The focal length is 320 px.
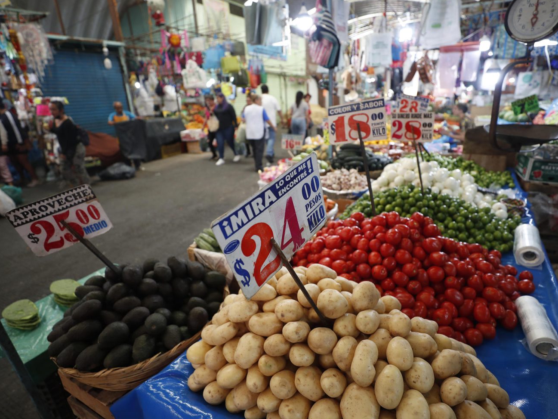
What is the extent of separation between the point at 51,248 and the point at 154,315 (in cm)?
65

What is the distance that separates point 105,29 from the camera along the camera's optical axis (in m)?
15.3

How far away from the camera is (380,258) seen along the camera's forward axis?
5.90 feet

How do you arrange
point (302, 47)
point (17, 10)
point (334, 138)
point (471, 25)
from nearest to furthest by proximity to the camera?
1. point (334, 138)
2. point (17, 10)
3. point (471, 25)
4. point (302, 47)

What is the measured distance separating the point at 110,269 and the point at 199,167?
7.97m

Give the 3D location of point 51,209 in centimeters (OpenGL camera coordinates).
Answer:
(-116, 0, -168)

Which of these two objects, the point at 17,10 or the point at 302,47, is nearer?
the point at 17,10

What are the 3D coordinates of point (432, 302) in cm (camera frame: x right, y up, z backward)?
(82, -49, -167)

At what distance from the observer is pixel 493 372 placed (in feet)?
4.95

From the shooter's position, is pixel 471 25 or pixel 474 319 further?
pixel 471 25

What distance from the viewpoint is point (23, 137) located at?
7686mm

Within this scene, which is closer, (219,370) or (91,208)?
(219,370)

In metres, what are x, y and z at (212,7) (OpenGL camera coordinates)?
(-2.36, 7.20, -11.42)

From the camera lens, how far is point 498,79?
2119 millimetres

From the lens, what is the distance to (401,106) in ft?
10.3

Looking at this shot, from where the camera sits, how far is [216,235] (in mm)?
925

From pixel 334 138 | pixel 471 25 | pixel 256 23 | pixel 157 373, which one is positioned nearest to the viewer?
pixel 157 373

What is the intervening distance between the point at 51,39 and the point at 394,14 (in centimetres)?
1114

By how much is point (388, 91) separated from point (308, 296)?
16.0 m

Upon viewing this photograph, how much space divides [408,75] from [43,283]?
30.0 feet

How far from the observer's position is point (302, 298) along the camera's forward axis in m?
1.27

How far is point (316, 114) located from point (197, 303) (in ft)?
33.6

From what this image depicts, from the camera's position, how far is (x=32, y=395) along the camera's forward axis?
1671 millimetres
